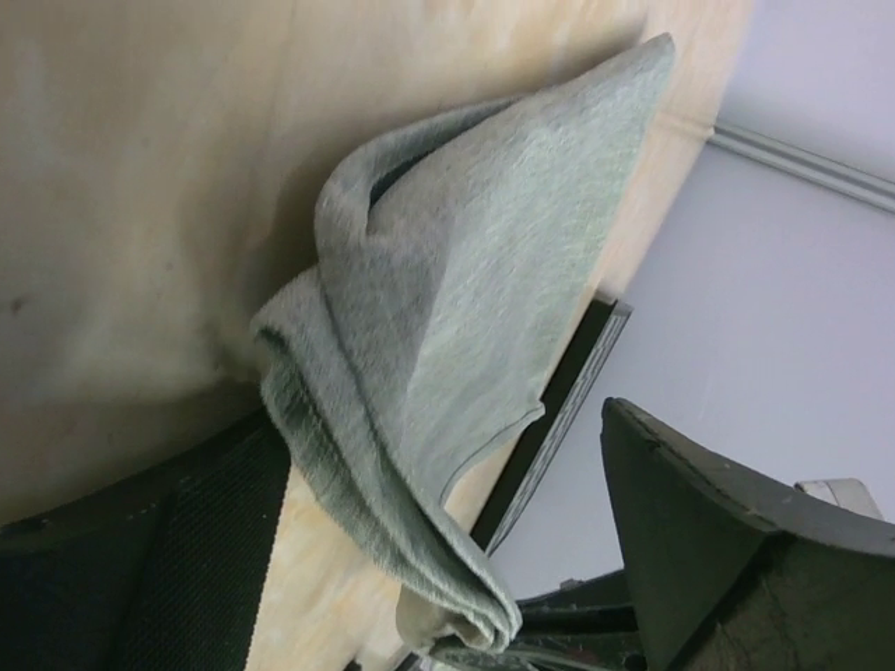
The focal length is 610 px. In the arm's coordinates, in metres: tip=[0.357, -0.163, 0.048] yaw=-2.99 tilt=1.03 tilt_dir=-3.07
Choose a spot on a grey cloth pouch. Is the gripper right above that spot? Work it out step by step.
Grey cloth pouch: pixel (411, 334)
Going straight down, the gripper lands at: (332, 353)
Offset right in the picture ~ -0.005 m, ignoring height (the point only appears right of the landing spot because of the viewpoint)
Offset up in the picture ~ 0.034 m
Picture right, in the arm's axes = (cos(yaw), sin(yaw)) = (cos(-2.99), sin(-2.99)) = (-0.989, -0.151)
Picture up, in the arm's axes = (-sin(yaw), cos(yaw)) = (0.151, -0.989)
Move = offset right * picture right + offset up * picture up = -0.005 * (-0.989, -0.151) + 0.034 * (0.151, -0.989) = (0.010, -0.033) m
Target = tip + move = (0.357, -0.163) + (0.010, -0.033) = (0.367, -0.196) m
Length of the move = sqrt(0.010**2 + (-0.033)**2) = 0.034 m
Lined up (within 0.02 m)? 0.034 >= 0.02, so no
